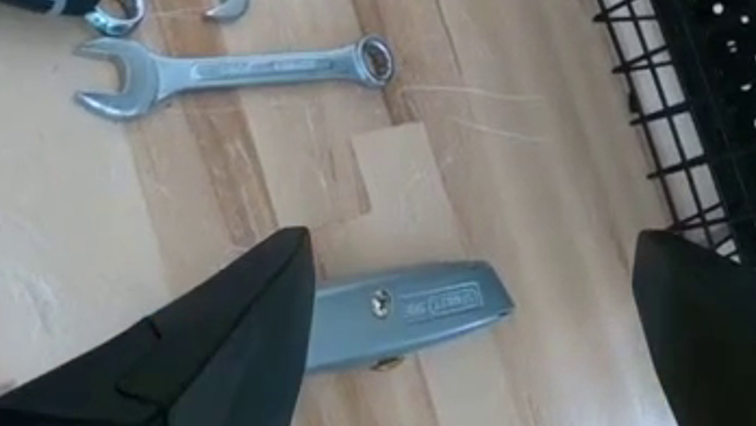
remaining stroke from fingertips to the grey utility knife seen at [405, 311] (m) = 0.113
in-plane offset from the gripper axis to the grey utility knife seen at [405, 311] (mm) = left: 14; down: 85
